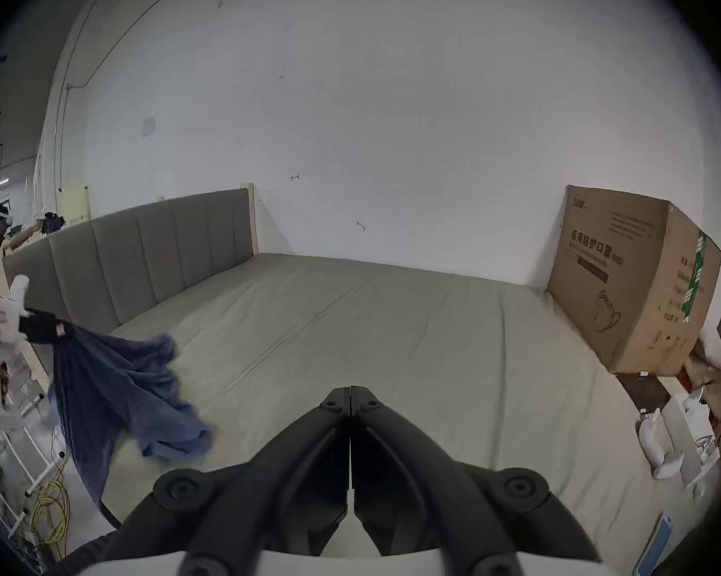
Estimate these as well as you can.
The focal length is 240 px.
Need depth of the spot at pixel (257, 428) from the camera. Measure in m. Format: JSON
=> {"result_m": 0.330}
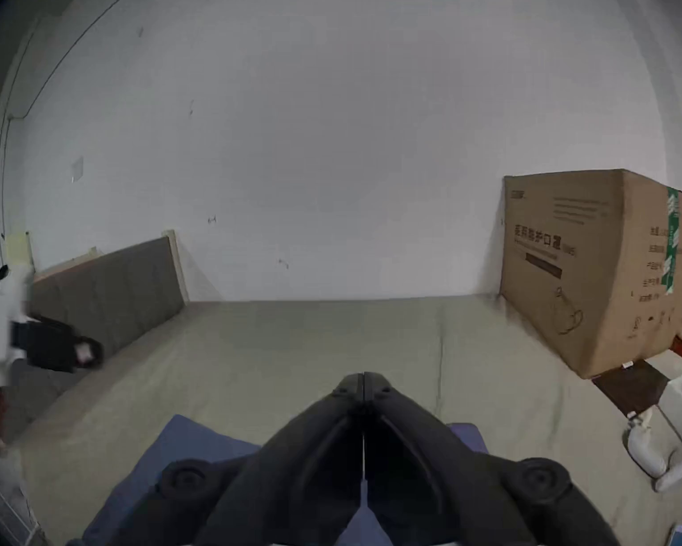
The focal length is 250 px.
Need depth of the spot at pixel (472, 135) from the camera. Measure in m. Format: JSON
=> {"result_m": 0.803}
